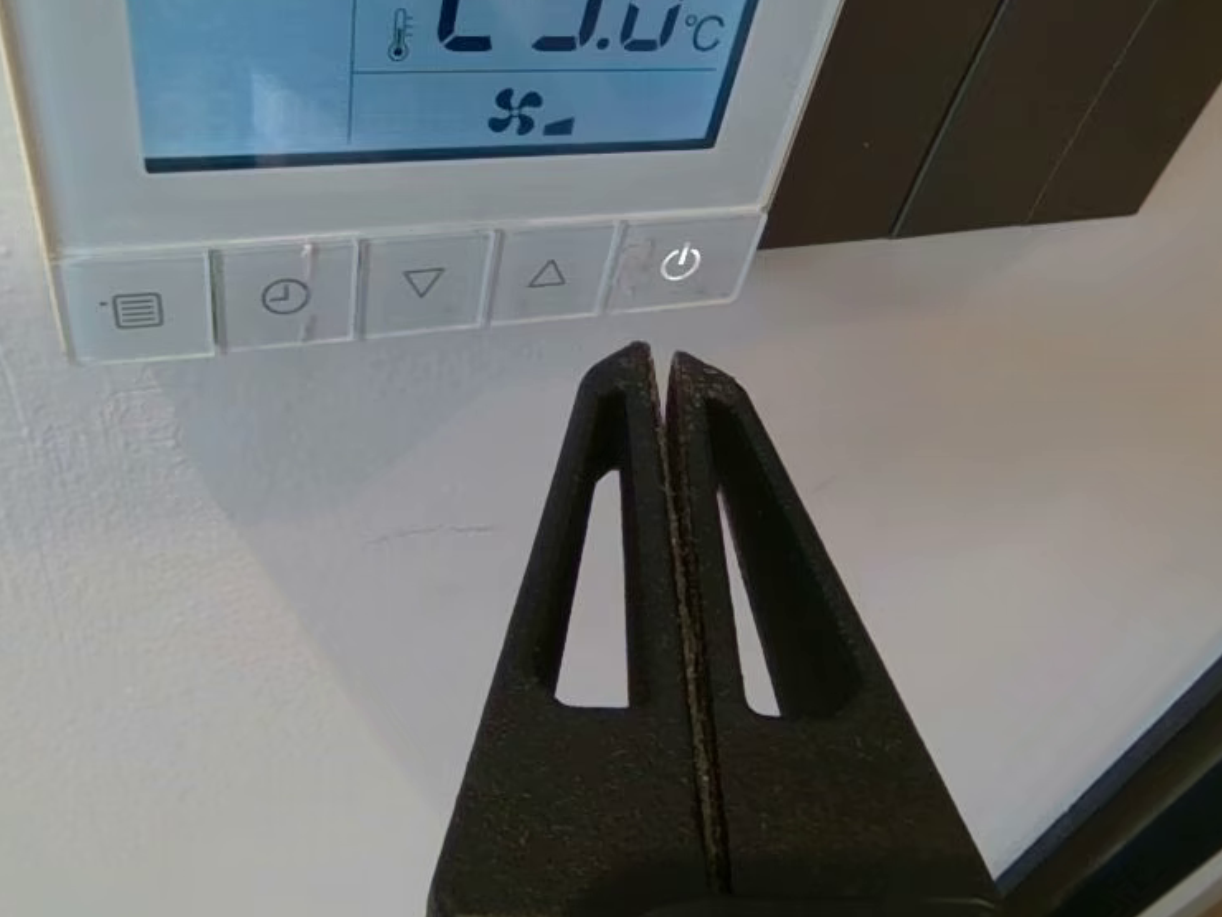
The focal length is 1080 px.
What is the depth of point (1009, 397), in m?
0.231
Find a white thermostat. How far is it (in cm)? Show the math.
Location: (413, 38)
Edge pixels: (15, 85), (808, 85)
Apparent size = 808 - 15 = 793 px
Actual size: about 8.5 cm
Depth = focal length * actual size / apparent size = 1080 * 8.5 / 793 = 11.6 cm
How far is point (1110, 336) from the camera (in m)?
0.228
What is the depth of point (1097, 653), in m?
0.372
